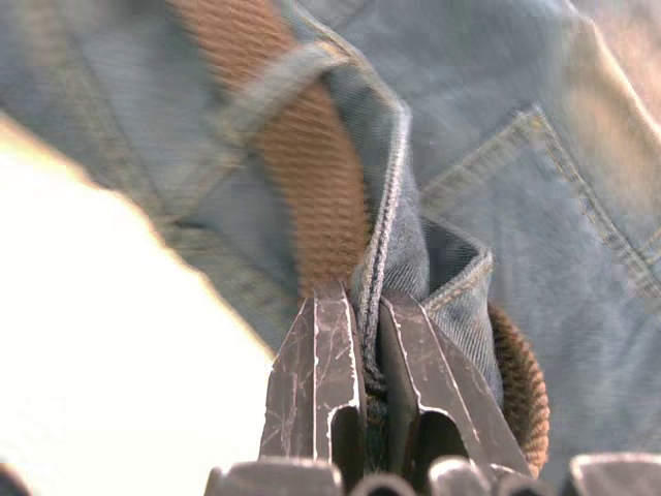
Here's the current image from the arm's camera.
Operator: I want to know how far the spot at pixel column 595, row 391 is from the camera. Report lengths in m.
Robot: Around 0.133 meters
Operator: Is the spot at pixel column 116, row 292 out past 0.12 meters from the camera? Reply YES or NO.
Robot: YES
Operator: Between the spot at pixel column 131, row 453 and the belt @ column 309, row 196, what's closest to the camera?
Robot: The belt @ column 309, row 196
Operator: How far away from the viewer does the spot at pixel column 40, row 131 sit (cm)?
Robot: Around 12.5 centimeters
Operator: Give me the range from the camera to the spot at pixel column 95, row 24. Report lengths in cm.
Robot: Around 11.8 centimeters
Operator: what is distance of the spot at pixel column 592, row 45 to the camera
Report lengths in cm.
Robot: Around 14.9 centimeters
